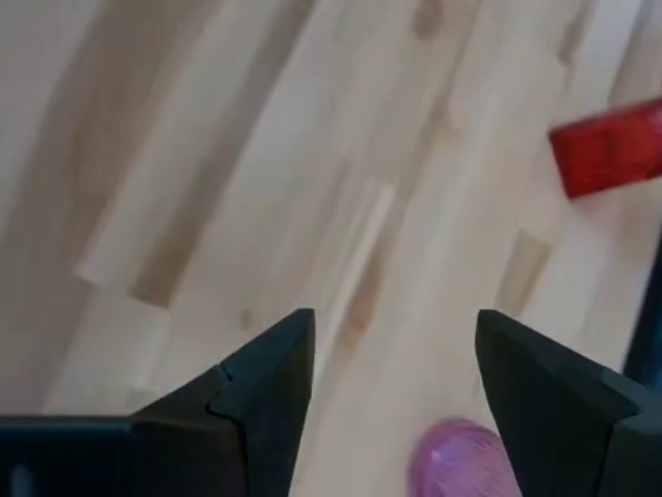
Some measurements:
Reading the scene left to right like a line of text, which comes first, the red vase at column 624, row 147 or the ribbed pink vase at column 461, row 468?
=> The ribbed pink vase.
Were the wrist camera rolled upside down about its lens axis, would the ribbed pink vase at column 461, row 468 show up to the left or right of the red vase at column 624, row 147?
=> Right.
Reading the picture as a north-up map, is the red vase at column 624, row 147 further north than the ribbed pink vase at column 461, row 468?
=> Yes.
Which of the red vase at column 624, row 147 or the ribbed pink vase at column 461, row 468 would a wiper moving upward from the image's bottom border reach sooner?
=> The ribbed pink vase.
